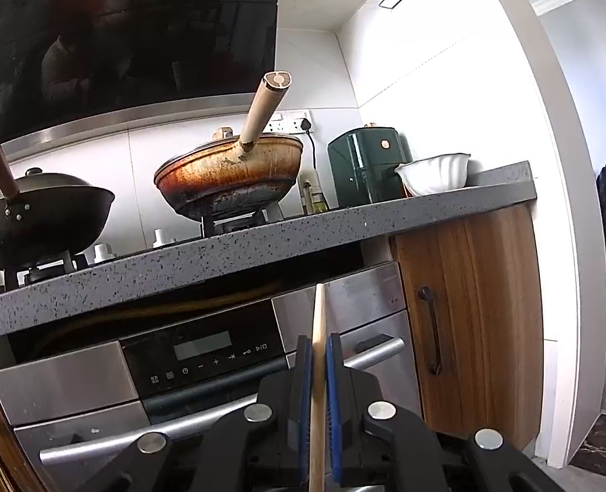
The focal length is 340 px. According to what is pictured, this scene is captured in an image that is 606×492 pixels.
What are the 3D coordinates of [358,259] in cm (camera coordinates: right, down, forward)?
(9.3, 2.2, 56.5)

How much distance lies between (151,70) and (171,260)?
27.94 inches

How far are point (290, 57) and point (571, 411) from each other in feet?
4.592

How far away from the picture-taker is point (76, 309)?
29.5 cm

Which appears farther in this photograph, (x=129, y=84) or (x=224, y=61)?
(x=224, y=61)

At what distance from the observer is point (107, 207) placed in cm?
61.0

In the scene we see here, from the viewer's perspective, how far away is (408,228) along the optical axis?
47.2 cm

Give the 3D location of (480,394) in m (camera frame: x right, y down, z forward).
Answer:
(0.350, 0.292, 0.559)

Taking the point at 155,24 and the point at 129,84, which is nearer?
the point at 155,24

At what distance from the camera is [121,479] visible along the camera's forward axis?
0.051 metres

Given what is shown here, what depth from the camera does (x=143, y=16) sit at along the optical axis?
0.662 meters

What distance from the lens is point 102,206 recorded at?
0.583m

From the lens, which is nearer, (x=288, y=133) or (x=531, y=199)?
(x=531, y=199)

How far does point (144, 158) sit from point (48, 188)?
1.532 ft

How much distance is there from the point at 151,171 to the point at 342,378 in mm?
943

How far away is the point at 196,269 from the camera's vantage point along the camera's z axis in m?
0.351

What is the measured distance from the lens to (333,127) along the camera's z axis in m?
1.118

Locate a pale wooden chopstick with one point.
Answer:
(316, 432)
